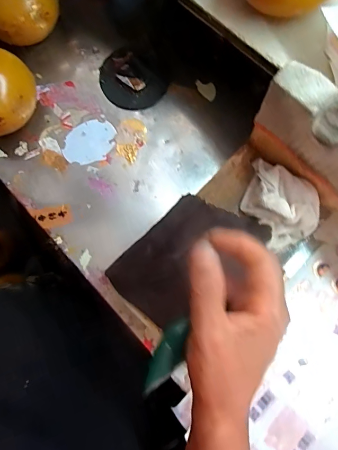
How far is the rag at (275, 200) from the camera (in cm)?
39.0
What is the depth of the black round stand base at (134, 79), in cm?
48.0
